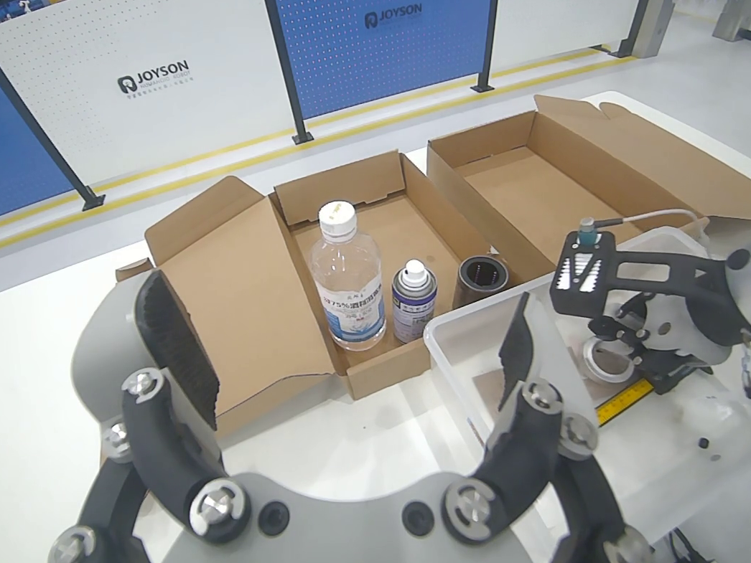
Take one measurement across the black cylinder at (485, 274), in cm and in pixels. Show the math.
Real size ~ 5.7 cm
Opposite edges: (455, 286), (505, 267)
Size in pixels = sqrt((505 - 455)**2 + (286 - 267)**2) = 53 px
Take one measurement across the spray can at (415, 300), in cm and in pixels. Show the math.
Real size ~ 4.2 cm
Opposite edges: (392, 300), (435, 300)
Size in pixels = 435 - 392 = 43 px
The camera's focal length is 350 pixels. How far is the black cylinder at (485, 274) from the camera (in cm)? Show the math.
Depth = focal length * real size / size in pixels = 350 * 5.7 / 53 = 37.6 cm
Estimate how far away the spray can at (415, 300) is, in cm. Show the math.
Depth = focal length * real size / size in pixels = 350 * 4.2 / 43 = 34.2 cm
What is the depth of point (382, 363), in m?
0.32
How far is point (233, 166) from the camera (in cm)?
224.3
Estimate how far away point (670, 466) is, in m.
0.28
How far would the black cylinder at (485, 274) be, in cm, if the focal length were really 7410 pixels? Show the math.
Depth = focal length * real size / size in pixels = 7410 * 5.7 / 53 = 796.9 cm
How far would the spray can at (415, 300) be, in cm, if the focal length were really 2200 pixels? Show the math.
Depth = focal length * real size / size in pixels = 2200 * 4.2 / 43 = 214.9 cm
